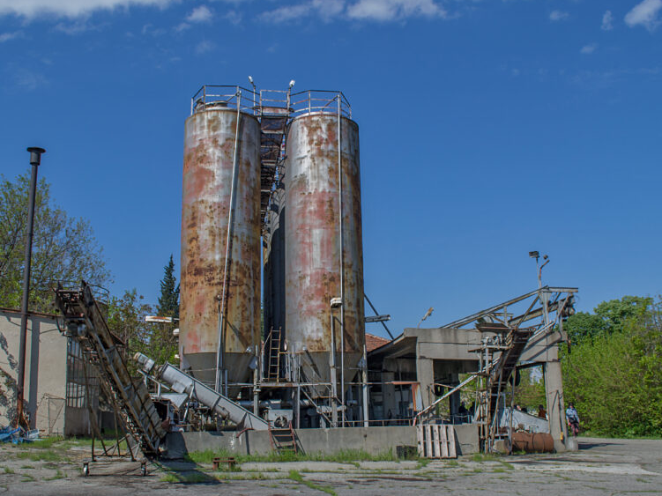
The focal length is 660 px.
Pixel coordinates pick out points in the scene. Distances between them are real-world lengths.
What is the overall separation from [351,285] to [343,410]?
4820mm

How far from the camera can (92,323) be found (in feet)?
43.2

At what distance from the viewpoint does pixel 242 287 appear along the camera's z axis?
25.7 metres

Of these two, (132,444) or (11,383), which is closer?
(132,444)

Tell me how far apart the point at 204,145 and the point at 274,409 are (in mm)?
10816

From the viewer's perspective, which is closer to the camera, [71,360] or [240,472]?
[240,472]

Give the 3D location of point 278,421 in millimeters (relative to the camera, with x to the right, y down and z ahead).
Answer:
(-1844, 6141, 23350)

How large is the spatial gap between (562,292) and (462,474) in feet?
36.0

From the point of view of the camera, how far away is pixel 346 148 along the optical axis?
27.7m

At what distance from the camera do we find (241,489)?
1347 centimetres

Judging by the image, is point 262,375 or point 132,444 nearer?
point 132,444

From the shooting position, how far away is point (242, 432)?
20883mm

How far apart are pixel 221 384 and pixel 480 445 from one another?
31.6 ft

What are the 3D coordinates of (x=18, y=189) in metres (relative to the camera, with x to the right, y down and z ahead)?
(-17.92, -3.34, 37.88)

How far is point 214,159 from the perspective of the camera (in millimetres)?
26558

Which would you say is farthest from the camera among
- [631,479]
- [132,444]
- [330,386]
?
[330,386]

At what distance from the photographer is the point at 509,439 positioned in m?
23.8

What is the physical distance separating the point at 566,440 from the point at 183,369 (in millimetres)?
14856

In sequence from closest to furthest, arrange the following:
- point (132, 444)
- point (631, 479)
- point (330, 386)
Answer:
point (631, 479), point (132, 444), point (330, 386)

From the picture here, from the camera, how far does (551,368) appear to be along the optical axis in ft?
85.3

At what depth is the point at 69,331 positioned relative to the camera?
13.3 meters

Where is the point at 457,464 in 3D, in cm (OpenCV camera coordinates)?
(381, 656, 2005)

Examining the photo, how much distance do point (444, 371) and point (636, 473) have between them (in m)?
15.4
